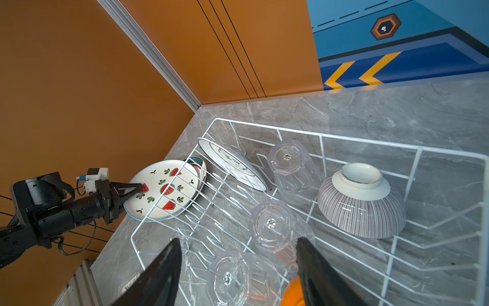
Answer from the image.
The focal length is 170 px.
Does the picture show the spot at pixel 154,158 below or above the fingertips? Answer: In the picture, the spot at pixel 154,158 is above the fingertips.
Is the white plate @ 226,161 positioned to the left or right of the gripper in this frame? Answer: Left.
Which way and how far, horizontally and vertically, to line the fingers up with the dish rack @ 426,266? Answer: Right 10 inches, down 5 inches.
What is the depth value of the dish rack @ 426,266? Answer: Roughly 9 inches.
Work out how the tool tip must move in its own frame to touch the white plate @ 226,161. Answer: Left 1 inch, down 5 inches, forward 11 inches.
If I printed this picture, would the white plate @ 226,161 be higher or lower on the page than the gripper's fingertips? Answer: In the picture, the white plate @ 226,161 appears higher than the gripper's fingertips.
